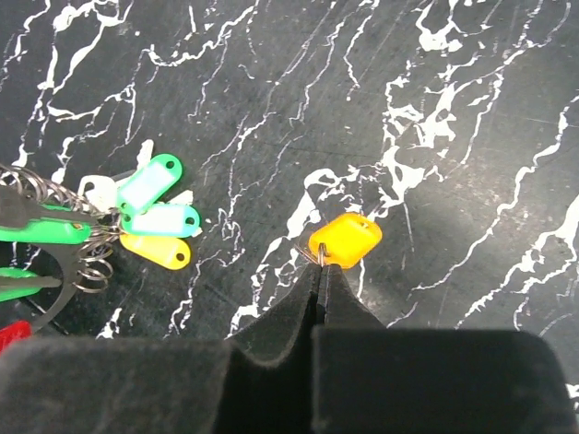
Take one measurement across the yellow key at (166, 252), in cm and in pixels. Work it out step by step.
Actual span ~ 4.1 cm
Endpoints: (128, 250), (190, 254)
Span in pixels = sqrt((190 - 128)**2 + (254 - 250)**2) = 62 px
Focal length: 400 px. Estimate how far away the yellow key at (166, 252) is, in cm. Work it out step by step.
Depth = focal length * actual span / span in pixels = 400 * 4.1 / 62 = 26.5 cm
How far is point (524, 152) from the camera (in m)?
0.234
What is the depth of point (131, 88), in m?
0.272
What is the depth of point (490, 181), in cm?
23.8
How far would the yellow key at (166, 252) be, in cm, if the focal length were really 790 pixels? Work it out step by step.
Depth = focal length * actual span / span in pixels = 790 * 4.1 / 62 = 52.2 cm
